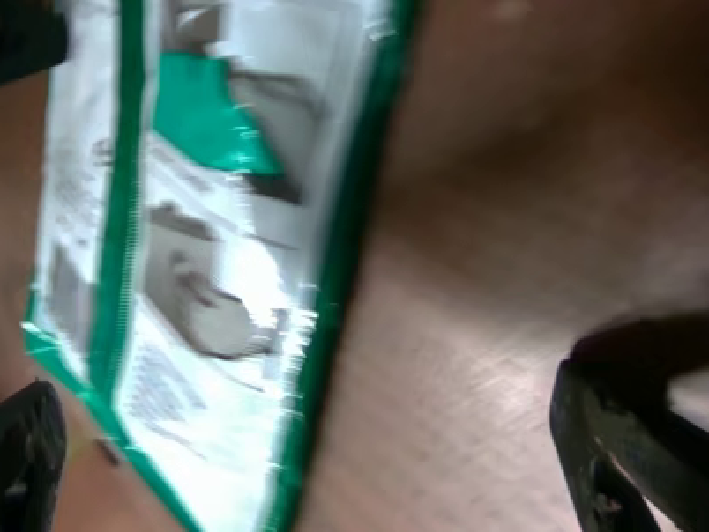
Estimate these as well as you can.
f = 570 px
how far forward along the gripper's pointing direction is the packet at x=237, y=0 relative to the finger tips
Answer:
Roughly 6.0 cm ahead of the tips.
How much up-down offset separates the packet at x=237, y=0 from the TCP's approach line in the tool frame?
Answer:
Looks like 6.1 cm up.
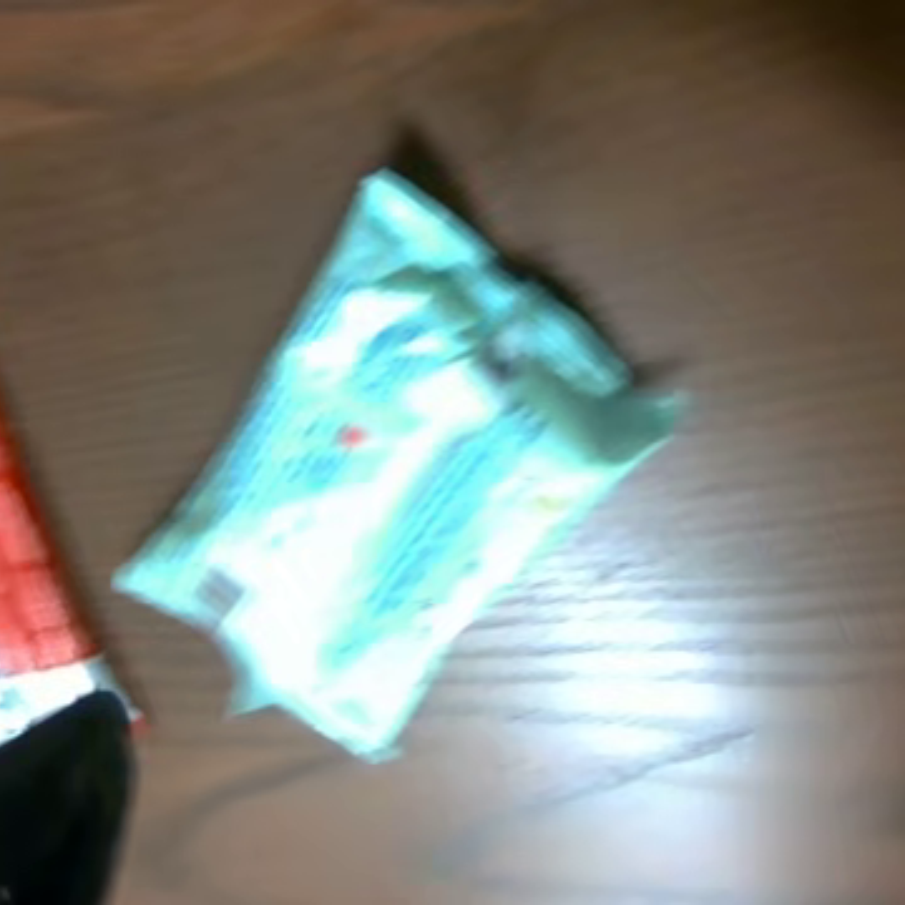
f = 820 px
how far forward along the gripper's pointing direction is the crinkled packet at x=448, y=423 relative to the finger tips
Answer:
Roughly 10.5 cm ahead of the tips.
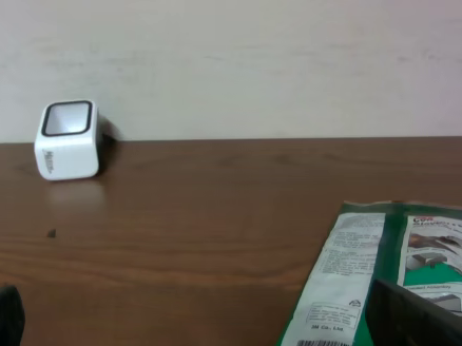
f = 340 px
how far forward along the gripper's pointing direction is the packet at x=414, y=244 relative to the finger tips
Answer:
Roughly 17.5 cm ahead of the tips.
